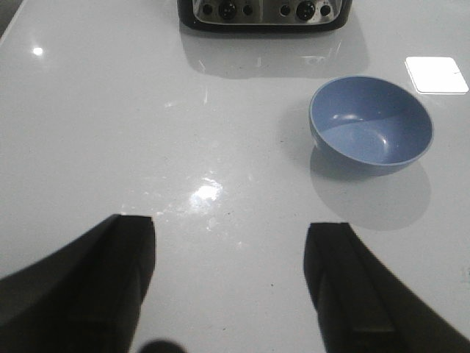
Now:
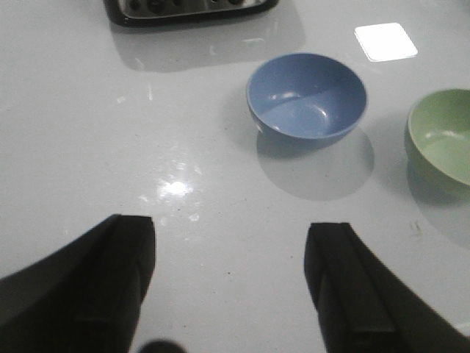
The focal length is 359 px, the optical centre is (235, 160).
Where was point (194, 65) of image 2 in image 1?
[256, 74]
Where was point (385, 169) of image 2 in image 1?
[442, 208]
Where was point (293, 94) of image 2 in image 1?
[354, 117]
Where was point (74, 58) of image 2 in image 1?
[143, 53]
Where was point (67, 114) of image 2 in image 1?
[130, 105]
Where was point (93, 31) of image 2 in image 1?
[163, 30]
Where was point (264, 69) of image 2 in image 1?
[329, 88]
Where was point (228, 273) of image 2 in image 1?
[270, 286]
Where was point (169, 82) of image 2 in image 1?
[230, 88]
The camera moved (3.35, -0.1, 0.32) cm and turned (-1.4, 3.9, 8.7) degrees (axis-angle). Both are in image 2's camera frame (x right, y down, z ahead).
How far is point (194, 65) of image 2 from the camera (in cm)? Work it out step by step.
Same point in image 1: (256, 74)
Lens distortion: small
With the camera's turn undone = (256, 74) rotated by (1.4, -3.9, -8.7) degrees = (218, 64)
Shift in x = 218 - 194 = 24 px
Pixels from centre = 218 - 235 = -17 px
Depth = (focal length · move right - pixels from centre · move ahead) / shift = (359 · 3.35 - (-17) · 0.32) / 24 = (1202.65 - (-5.44)) / 24 = 1208.09 / 24 = 50.3 cm
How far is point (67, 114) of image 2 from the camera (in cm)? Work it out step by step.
Same point in image 1: (130, 105)
Lens distortion: small
With the camera's turn undone = (130, 105) rotated by (1.4, -3.9, -8.7) degrees = (94, 113)
Shift in x = 94 - 67 = 27 px
Pixels from centre = 94 - 235 = -141 px
Depth = (focal length · move right - pixels from centre · move ahead) / shift = (359 · 3.35 - (-141) · 0.32) / 27 = (1202.65 - (-45.12)) / 27 = 1247.77 / 27 = 46.2 cm
